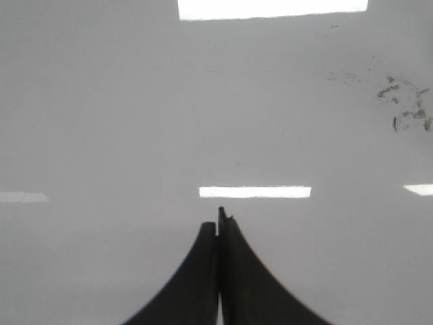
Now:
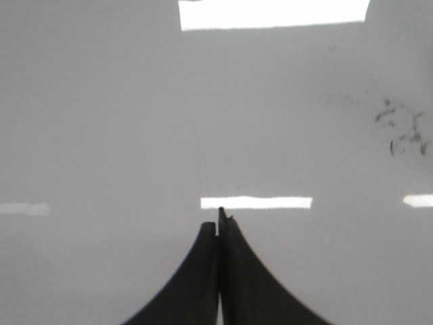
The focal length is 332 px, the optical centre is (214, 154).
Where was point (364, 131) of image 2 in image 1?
[366, 110]
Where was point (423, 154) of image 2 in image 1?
[427, 130]
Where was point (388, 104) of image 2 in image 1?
[391, 80]
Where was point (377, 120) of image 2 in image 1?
[380, 96]
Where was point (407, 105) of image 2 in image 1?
[410, 80]
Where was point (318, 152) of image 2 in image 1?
[319, 133]
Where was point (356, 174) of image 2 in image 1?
[359, 154]
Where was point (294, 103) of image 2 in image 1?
[293, 84]
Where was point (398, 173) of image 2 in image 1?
[404, 152]
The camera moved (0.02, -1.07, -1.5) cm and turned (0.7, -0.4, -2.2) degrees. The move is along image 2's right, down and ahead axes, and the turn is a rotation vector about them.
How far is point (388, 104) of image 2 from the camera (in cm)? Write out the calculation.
In image 1: (391, 80)
Lens distortion: small
Without the rotation = (391, 80) rotated by (-0.7, 0.4, 2.2) degrees = (396, 91)
Disparity in y = 91 - 104 = -13 px
Pixels from centre = 91 - 154 = -63 px
Depth = (focal length * move down - pixels from centre * move ahead) / disparity = (332 * (-1.07) - (-63) * (-1.5)) / (-13) = (-355.24 - 94.5) / (-13) = -449.74 / (-13) = 34.6 cm
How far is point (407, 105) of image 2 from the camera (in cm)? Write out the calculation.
In image 1: (410, 80)
Lens distortion: small
Without the rotation = (410, 80) rotated by (-0.7, 0.4, 2.2) degrees = (415, 92)
Disparity in y = 92 - 105 = -13 px
Pixels from centre = 92 - 154 = -62 px
Depth = (focal length * move down - pixels from centre * move ahead) / disparity = (332 * (-1.07) - (-62) * (-1.5)) / (-13) = (-355.24 - 93) / (-13) = -448.24 / (-13) = 34.5 cm
